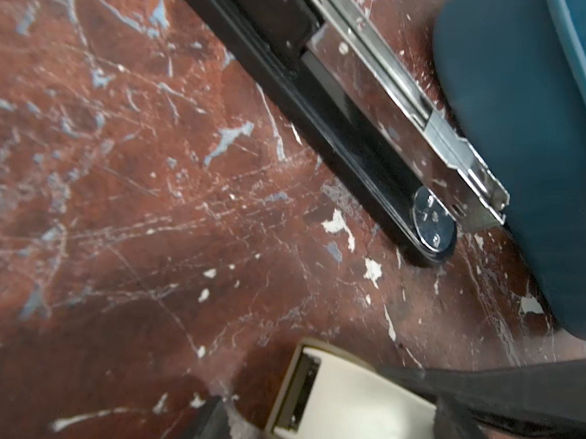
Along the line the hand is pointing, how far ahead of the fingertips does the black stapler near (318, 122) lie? 0.067 m along the approach axis.
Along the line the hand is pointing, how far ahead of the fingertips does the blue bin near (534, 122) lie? 0.100 m along the approach axis.
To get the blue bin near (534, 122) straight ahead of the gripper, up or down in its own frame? For pointing at the blue bin near (534, 122), the required vertical shift in the gripper's frame is up.
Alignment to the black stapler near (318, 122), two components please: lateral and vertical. About 0.002 m to the left and 0.059 m up.
